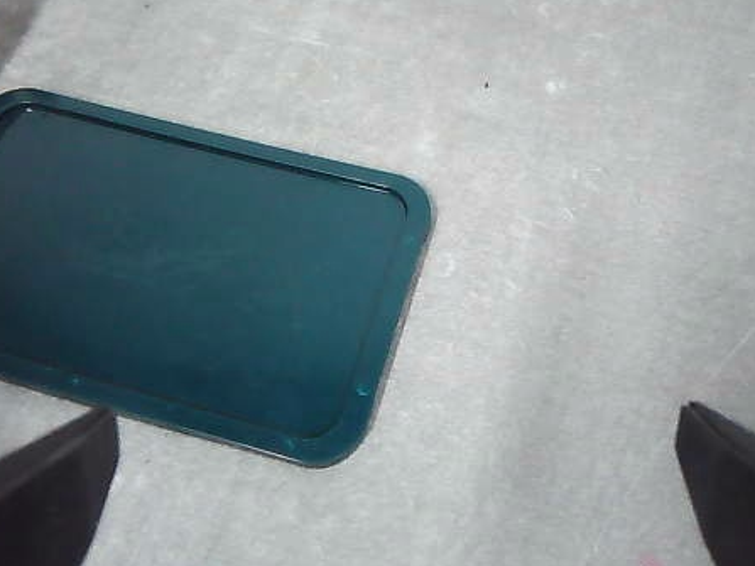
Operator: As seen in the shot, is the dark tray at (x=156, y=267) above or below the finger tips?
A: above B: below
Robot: A
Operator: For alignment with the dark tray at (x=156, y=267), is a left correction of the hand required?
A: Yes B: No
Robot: A
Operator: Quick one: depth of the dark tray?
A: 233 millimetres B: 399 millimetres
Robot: B
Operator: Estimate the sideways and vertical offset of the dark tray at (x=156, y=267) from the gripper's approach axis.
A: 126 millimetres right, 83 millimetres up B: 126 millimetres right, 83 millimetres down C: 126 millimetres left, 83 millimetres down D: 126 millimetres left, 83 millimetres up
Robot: C
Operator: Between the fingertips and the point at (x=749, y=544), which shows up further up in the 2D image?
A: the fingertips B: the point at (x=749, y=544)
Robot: A
